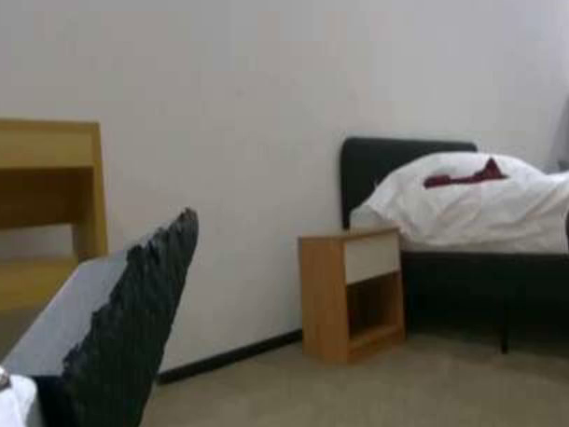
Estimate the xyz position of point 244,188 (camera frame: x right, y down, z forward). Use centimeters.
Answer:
(-18.2, -8.8, 224.4)

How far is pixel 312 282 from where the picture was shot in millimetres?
2087

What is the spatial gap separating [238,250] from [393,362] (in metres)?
0.828

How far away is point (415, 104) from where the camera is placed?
9.580ft

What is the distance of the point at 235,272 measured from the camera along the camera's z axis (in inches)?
87.00

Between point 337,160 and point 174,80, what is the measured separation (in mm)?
938

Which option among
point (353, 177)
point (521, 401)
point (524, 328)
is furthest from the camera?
point (353, 177)

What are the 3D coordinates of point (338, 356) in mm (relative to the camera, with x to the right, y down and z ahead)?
(241, 476, 1985)

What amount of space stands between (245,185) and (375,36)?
1128mm

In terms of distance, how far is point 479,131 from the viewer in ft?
10.812

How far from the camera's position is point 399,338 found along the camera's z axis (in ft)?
7.079

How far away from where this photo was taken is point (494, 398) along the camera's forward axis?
4.690 feet

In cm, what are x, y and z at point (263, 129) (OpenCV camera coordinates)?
(-9.5, -31.4, 230.5)

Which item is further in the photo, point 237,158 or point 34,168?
point 237,158

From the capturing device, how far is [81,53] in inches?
73.53

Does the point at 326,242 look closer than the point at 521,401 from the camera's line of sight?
No

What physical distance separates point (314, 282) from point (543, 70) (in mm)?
3053

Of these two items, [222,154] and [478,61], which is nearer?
[222,154]

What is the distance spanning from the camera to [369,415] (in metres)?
1.453

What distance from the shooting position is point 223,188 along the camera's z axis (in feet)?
7.169

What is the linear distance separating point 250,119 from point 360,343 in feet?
3.160

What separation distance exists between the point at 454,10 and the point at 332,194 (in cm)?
151.5

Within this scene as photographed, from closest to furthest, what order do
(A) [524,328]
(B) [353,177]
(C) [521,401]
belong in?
1. (C) [521,401]
2. (A) [524,328]
3. (B) [353,177]
